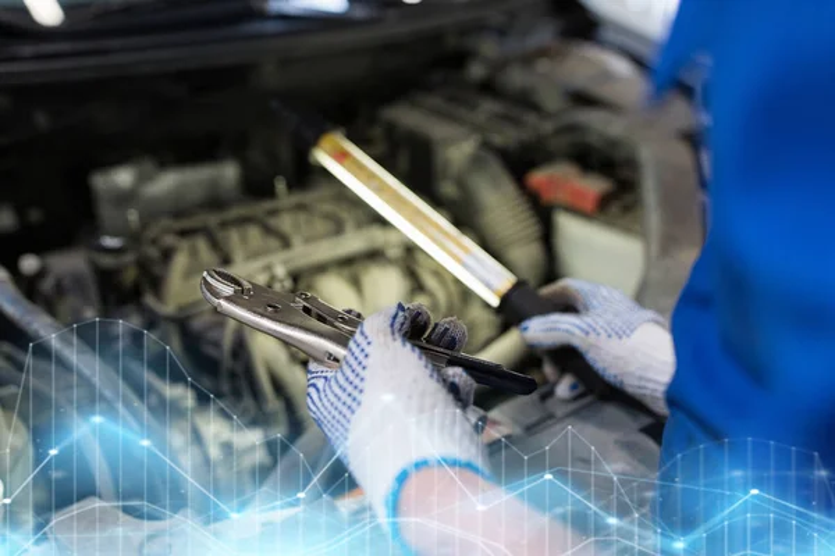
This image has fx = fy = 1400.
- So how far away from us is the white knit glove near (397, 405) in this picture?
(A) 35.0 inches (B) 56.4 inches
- A
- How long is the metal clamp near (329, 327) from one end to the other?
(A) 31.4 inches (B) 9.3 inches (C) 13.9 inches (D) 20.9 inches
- B
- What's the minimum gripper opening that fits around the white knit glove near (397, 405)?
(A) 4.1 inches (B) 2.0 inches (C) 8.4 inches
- A
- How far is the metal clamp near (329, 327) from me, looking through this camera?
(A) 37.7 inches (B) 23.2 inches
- A
